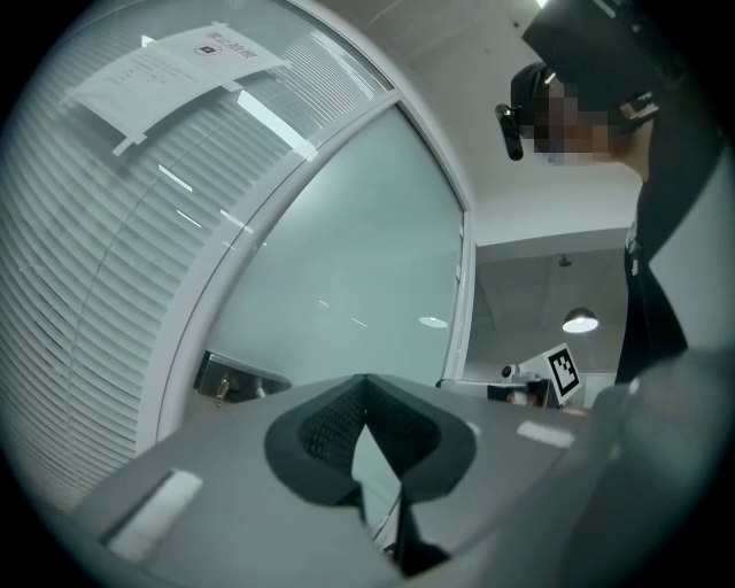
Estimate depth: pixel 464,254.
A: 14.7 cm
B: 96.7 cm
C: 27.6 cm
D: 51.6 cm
B
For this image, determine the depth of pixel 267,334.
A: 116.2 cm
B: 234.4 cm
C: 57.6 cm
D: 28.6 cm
D
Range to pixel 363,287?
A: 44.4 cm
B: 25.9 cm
A
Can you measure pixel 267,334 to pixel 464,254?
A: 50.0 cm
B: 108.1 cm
B
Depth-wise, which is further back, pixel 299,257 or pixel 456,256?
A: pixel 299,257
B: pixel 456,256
B
